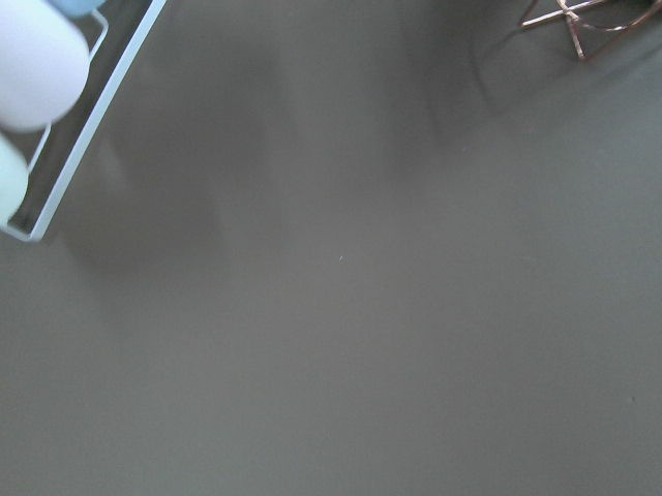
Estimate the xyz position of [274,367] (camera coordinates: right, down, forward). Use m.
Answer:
(-0.046, 0.094, 0.388)

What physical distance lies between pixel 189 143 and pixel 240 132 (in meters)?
0.04

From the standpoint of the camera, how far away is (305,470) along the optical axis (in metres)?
0.38

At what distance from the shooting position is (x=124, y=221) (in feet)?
1.30

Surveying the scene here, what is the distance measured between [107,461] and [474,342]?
1.017ft

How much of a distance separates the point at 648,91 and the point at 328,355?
0.34m

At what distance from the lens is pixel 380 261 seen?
1.286 feet

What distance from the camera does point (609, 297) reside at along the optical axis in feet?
1.28

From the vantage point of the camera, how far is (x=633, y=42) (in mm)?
400

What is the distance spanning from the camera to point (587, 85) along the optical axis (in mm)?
399

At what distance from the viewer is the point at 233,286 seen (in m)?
0.39

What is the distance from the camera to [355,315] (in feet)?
1.28

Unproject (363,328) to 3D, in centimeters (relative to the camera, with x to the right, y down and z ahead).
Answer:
(2.6, 6.3, 38.9)

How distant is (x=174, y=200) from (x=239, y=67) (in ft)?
0.41

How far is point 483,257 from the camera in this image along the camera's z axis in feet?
1.29

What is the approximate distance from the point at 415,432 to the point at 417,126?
0.25m

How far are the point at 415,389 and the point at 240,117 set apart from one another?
10.42 inches

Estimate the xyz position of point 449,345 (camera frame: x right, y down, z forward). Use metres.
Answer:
(0.095, 0.077, 0.388)
